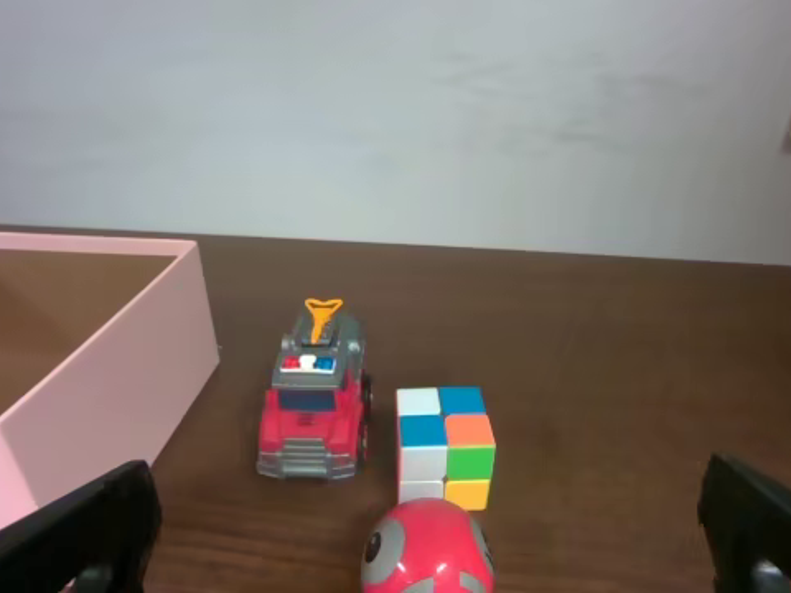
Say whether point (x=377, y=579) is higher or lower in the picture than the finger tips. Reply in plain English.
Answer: Point (x=377, y=579) is lower in the picture.
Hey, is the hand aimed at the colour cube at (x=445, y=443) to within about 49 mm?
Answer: No
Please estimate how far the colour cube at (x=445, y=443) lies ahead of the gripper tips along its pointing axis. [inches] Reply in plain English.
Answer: In the gripper's forward direction, the gap from the tips to the colour cube at (x=445, y=443) measures 5.9 in.
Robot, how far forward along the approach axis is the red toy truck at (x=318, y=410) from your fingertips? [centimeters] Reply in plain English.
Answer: The approach depth from the fingertips to the red toy truck at (x=318, y=410) is about 17.7 cm.
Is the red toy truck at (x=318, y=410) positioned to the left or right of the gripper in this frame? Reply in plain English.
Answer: The side of the gripper that the red toy truck at (x=318, y=410) is on is the left.
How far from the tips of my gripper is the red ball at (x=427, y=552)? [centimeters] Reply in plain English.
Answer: The gap between the jaw tips and the red ball at (x=427, y=552) is about 14.2 cm.
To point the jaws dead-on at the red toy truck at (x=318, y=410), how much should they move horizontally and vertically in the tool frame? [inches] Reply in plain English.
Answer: The sideways and vertical offset from the gripper's axis to the red toy truck at (x=318, y=410) is 2.2 in to the left and 4.5 in down.
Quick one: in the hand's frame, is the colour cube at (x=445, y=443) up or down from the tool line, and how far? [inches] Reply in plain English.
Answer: In the end effector's frame, the vertical correction needed to align with the colour cube at (x=445, y=443) is 4.5 in down.
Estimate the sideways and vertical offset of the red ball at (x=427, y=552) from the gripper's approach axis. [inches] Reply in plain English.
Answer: The in-plane displacement from the gripper axis to the red ball at (x=427, y=552) amounts to 0.2 in to the right and 4.5 in down.
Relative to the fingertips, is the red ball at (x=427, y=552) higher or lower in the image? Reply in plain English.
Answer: In the image, the red ball at (x=427, y=552) appears lower than the fingertips.
